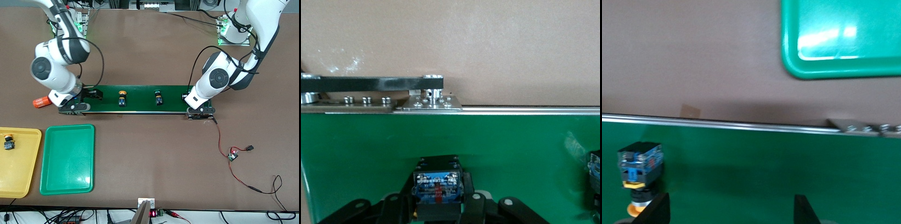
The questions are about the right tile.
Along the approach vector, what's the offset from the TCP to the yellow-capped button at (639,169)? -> It's 5.0 cm.
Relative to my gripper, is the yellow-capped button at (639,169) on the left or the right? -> The answer is left.
